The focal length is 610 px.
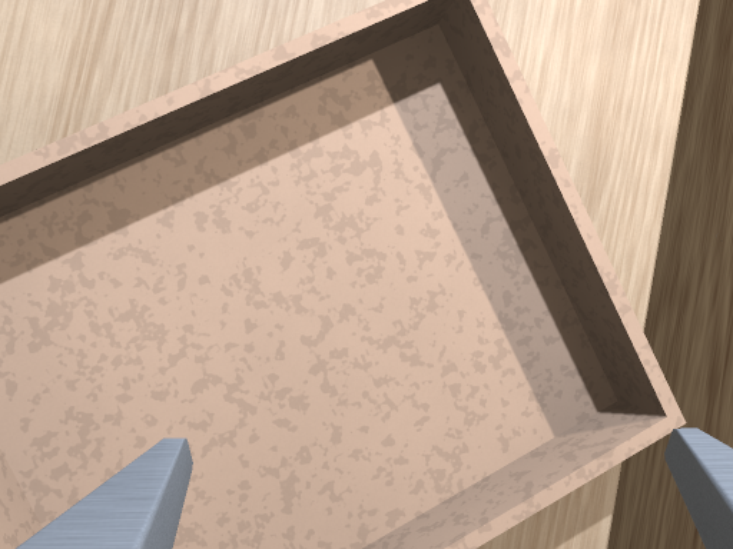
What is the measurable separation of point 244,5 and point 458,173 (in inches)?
3.45

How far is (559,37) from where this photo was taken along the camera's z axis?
21.2 cm

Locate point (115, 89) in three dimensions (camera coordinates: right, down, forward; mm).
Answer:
(-78, -57, 188)

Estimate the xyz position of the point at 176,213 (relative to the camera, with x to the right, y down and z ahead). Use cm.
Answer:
(-5.8, -1.9, 18.7)

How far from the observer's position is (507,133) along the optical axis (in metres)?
0.193

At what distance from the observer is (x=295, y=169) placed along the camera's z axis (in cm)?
19.3

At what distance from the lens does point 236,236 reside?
0.190m

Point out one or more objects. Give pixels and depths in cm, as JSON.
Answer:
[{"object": "tray", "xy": [321, 299], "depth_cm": 19.4}]

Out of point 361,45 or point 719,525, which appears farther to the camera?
point 361,45

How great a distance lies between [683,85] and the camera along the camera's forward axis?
219 millimetres

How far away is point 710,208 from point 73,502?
1.887 feet

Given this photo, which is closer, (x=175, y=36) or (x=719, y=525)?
(x=719, y=525)

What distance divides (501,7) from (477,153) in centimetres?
5.2

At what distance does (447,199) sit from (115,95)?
0.359 ft

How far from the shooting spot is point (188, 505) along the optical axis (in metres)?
0.186

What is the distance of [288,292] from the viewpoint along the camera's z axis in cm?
19.2

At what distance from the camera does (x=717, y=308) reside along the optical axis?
0.532 m

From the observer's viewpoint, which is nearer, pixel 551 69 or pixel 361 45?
pixel 361 45
